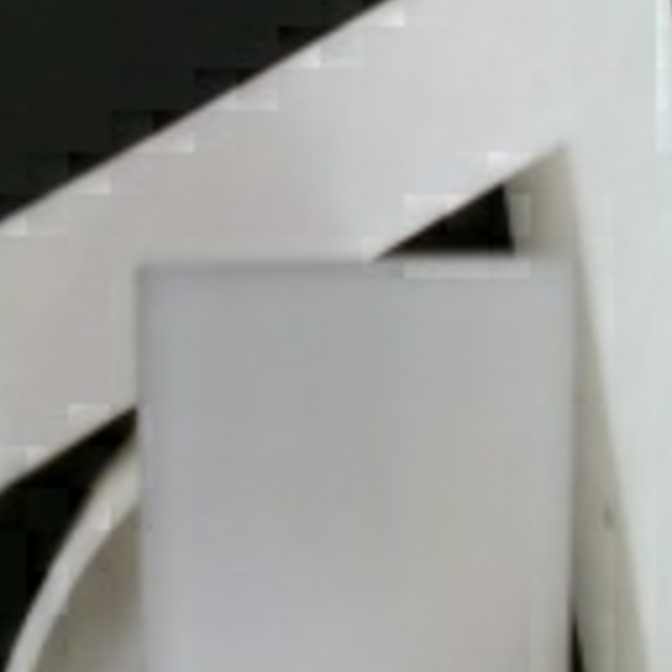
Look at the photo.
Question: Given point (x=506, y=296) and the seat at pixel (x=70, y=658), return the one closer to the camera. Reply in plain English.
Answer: Point (x=506, y=296) is closer.

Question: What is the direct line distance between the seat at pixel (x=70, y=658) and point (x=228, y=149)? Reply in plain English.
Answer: 6.1cm or so.

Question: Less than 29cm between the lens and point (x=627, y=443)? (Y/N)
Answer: Y

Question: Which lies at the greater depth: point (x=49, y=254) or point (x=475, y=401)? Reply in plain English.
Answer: point (x=49, y=254)

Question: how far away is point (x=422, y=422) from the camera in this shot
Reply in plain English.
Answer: Its depth is about 7.2cm.

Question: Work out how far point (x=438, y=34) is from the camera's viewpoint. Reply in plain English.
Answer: The camera is 13.0cm from point (x=438, y=34).

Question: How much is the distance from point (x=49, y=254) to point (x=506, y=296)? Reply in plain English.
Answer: 7.4cm or so.

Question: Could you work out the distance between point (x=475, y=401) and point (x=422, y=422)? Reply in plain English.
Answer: 0.5cm

